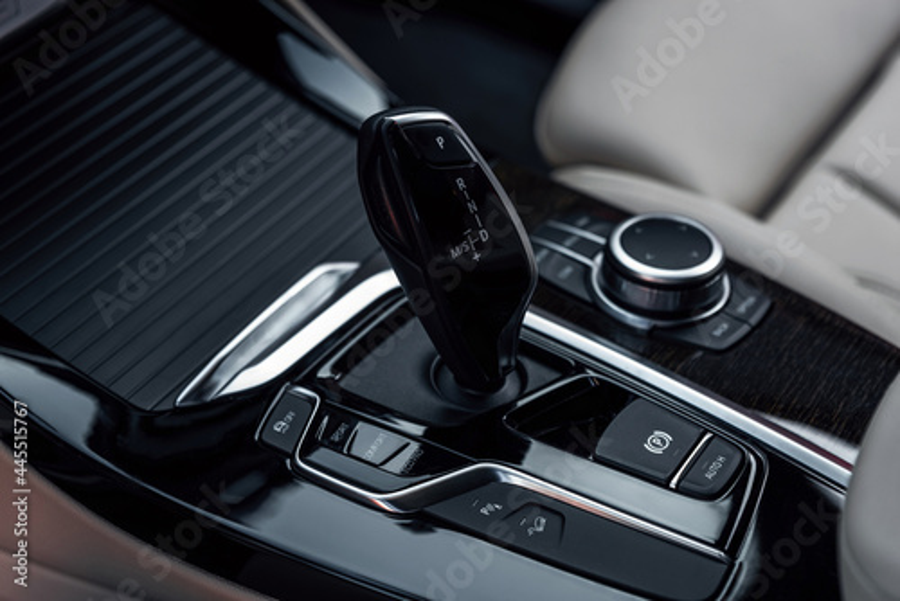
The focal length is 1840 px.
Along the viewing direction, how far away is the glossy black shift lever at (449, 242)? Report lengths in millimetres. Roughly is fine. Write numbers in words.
six hundred fifty-eight millimetres
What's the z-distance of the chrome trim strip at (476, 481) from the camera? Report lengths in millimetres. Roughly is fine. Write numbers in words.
six hundred seventy-eight millimetres
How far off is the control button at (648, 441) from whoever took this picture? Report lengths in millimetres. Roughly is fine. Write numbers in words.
six hundred ninety-two millimetres
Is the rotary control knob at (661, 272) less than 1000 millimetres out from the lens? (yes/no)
yes
